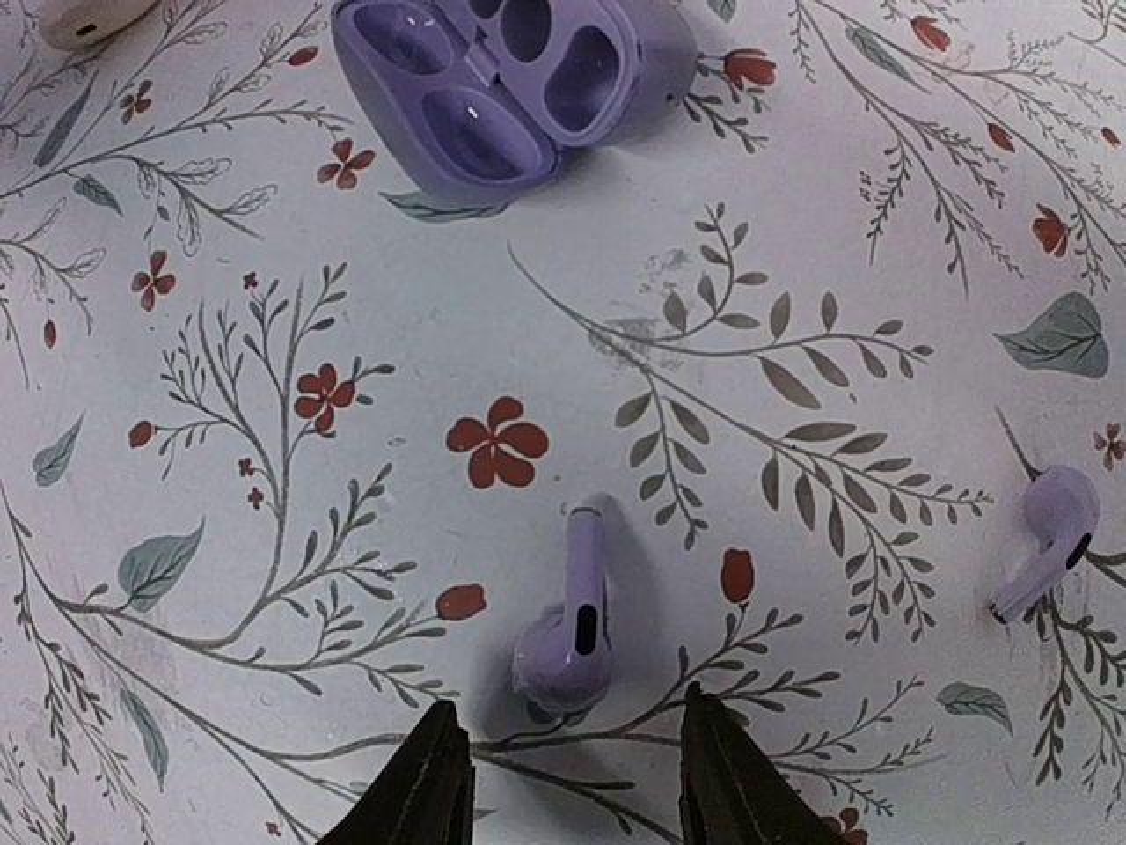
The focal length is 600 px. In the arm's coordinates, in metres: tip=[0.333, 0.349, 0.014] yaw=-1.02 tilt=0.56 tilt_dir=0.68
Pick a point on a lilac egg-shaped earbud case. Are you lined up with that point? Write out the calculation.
Lilac egg-shaped earbud case: pixel (475, 88)
Going straight down, the gripper lands at: (576, 712)
Gap right in the picture ≈ -0.015 m
Gap up in the picture ≈ 0.114 m
Picture right, in the arm's axes = (cos(yaw), sin(yaw)) = (cos(-1.02), sin(-1.02)) = (0.523, -0.852)
Picture up, in the arm's axes = (-sin(yaw), cos(yaw)) = (0.852, 0.523)
Move = gap right × picture right + gap up × picture up = -0.015 × (0.523, -0.852) + 0.114 × (0.852, 0.523) = (0.089, 0.072) m
New position = tip + move = (0.333, 0.349) + (0.089, 0.072) = (0.422, 0.421) m
Distance to move = √(0.089² + 0.072²) = 0.114 m
Lined up (within 0.02 m)? 0.114 ≥ 0.02, so no
